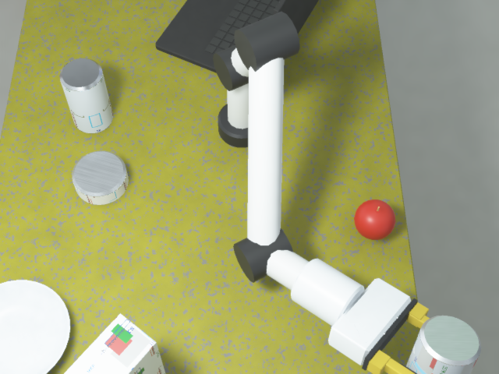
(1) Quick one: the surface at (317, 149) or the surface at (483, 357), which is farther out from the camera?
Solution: the surface at (483, 357)
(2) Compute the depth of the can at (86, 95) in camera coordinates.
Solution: 1.147 m
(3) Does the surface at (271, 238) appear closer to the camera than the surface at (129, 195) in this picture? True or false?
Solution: true
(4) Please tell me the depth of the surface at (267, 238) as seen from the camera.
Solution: 1.014 m
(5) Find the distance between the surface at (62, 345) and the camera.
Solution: 1.023 m
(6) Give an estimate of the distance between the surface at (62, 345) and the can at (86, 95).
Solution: 0.383 m
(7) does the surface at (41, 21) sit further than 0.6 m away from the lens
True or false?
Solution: true
